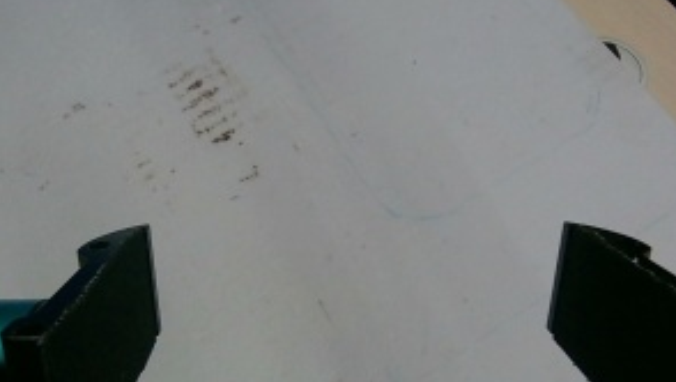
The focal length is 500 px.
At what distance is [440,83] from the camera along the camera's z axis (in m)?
0.352

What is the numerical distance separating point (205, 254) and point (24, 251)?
0.369ft

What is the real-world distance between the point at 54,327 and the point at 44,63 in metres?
0.344

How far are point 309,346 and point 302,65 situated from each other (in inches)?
7.47

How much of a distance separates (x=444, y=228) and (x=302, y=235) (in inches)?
3.45

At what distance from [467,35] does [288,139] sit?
0.151 m

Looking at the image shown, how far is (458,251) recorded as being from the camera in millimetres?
307

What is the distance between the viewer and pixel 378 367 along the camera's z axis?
0.278 m

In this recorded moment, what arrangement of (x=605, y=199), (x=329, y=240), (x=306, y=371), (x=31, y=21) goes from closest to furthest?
(x=306, y=371) < (x=329, y=240) < (x=605, y=199) < (x=31, y=21)

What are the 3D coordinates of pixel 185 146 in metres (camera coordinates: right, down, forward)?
(-0.101, -0.029, 0.324)

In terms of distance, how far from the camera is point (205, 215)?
0.306 metres

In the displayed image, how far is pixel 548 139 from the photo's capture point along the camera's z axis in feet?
1.117

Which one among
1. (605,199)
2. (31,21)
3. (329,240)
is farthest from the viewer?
(31,21)

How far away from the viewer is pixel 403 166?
32.7cm

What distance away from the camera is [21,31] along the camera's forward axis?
0.351 metres

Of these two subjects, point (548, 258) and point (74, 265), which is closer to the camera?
point (74, 265)

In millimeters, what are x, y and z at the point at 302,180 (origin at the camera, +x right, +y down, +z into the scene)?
(-23, -6, 319)

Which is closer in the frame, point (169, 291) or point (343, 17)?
point (169, 291)

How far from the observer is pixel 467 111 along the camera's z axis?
1.132 feet

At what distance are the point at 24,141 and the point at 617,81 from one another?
0.403m

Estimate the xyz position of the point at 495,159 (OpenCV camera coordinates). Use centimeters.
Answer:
(10.1, -1.9, 33.3)

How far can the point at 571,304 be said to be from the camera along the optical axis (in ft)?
0.328

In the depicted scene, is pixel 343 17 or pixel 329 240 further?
pixel 343 17
